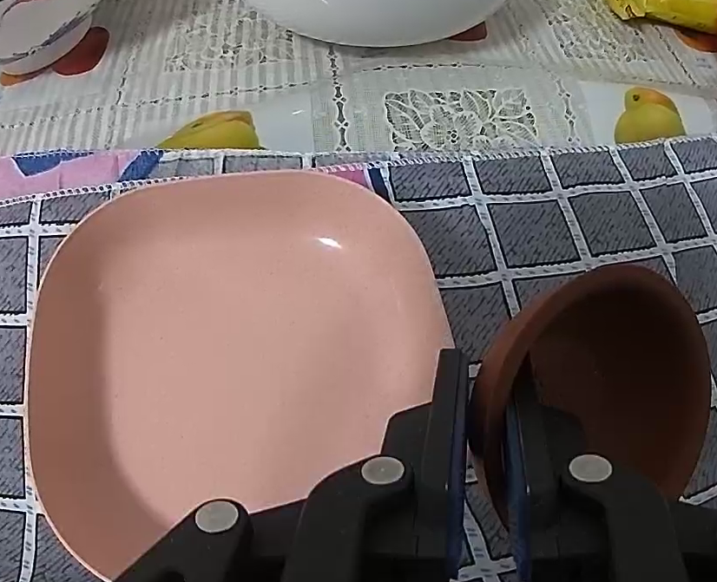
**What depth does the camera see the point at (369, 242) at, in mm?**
Approx. 193 millimetres.

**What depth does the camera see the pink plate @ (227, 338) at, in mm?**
Approx. 192 millimetres.

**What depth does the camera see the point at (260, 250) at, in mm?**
Approx. 201 millimetres.

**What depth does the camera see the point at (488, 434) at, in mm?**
Approx. 96 millimetres.

